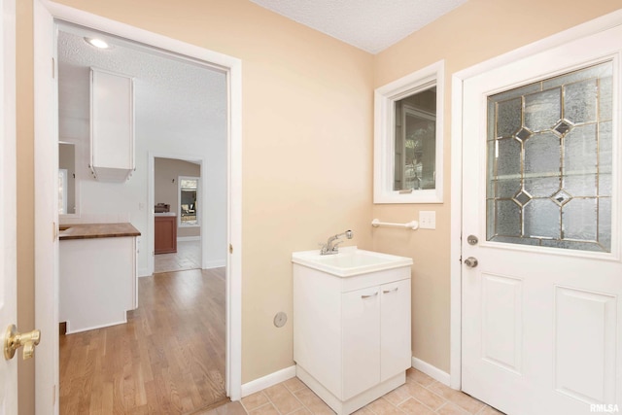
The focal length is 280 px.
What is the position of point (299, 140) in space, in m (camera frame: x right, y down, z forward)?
(-0.08, -0.50, 2.11)

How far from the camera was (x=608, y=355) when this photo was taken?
1334 millimetres

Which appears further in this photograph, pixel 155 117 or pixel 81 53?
pixel 155 117

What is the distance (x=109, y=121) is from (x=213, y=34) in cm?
196

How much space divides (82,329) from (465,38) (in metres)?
4.20

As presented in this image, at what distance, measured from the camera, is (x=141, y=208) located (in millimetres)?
4930

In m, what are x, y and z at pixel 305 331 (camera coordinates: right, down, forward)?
(-0.04, 0.85, 1.94)

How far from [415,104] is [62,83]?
381 centimetres

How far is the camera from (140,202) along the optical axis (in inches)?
194

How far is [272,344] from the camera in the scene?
197cm

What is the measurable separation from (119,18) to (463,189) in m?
2.23

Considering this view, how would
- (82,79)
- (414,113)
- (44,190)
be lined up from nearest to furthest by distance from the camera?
(44,190) → (414,113) → (82,79)

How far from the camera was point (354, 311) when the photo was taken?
66.2 inches

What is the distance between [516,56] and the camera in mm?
1628

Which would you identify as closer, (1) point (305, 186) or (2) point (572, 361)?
(2) point (572, 361)

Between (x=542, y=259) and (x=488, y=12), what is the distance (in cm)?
151

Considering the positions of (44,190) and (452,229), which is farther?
(452,229)

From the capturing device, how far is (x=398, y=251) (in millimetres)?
2291

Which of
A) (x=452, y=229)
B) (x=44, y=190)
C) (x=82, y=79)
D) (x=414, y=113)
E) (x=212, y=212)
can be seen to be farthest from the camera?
(x=212, y=212)

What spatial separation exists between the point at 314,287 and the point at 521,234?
1.28 metres

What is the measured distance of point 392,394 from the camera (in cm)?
187

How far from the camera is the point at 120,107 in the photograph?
10.0 feet

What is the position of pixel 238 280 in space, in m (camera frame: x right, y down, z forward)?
(-0.47, 0.48, 1.84)
